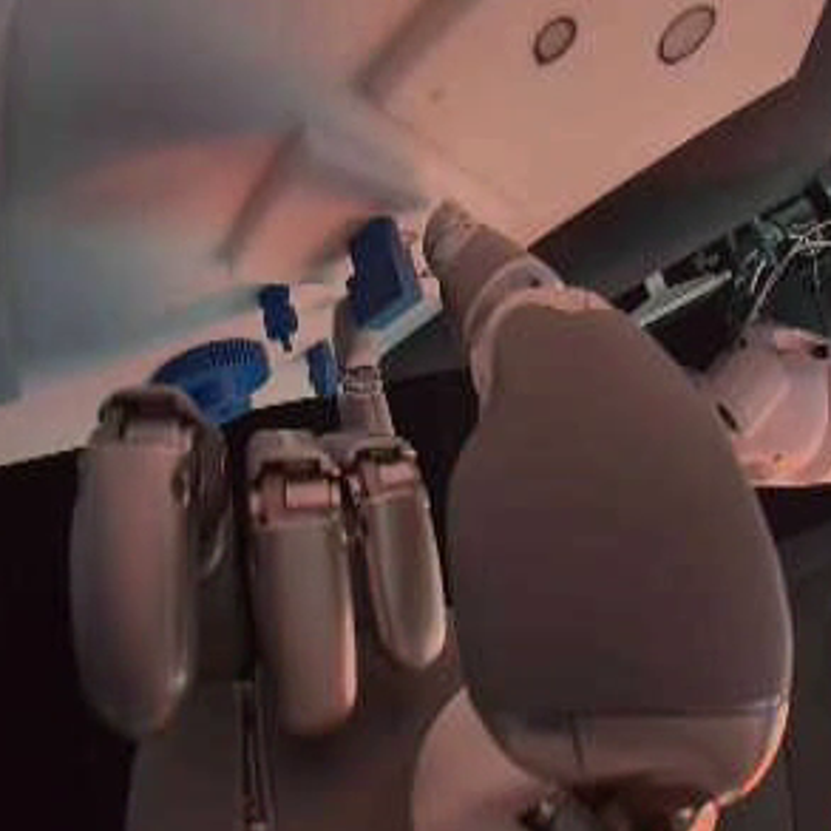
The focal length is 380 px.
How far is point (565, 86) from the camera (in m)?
0.095
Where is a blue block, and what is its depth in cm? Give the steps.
Position in the image: (381, 287)
Edges: (362, 228), (393, 319)
Size in the image = √((393 − 362)² + (319 − 228)²) = 96 px
Real size ≈ 2.8 cm
Depth = focal length × real size ÷ size in the image = 380 × 2.8 ÷ 96 = 11.1 cm
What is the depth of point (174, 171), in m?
0.069
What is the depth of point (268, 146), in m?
0.080
